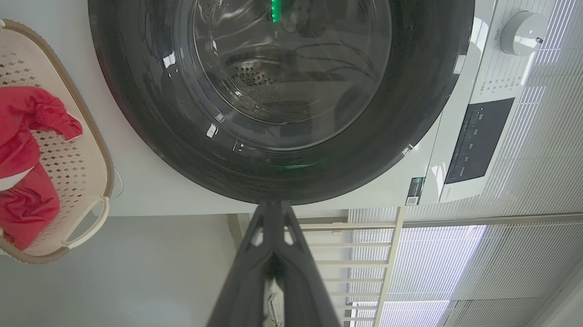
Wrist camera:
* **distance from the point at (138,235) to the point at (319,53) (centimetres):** 74
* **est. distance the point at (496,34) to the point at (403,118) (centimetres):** 18
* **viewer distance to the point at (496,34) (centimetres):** 42
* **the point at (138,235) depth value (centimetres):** 80
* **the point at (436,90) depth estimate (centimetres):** 41
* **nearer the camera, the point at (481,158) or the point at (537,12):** point at (537,12)
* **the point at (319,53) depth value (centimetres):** 45
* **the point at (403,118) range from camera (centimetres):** 44
